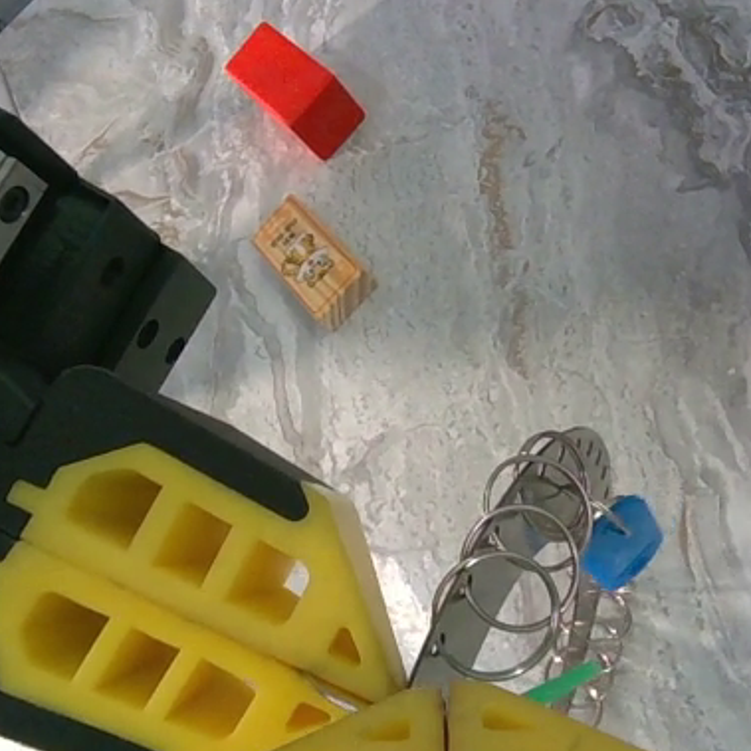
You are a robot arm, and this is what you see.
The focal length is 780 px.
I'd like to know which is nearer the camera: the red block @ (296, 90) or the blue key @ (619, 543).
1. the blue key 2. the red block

1

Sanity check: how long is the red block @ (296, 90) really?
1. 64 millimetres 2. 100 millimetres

1

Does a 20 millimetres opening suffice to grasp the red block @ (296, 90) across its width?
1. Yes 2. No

2

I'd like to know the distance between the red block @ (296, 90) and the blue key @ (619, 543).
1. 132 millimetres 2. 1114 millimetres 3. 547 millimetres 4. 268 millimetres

4

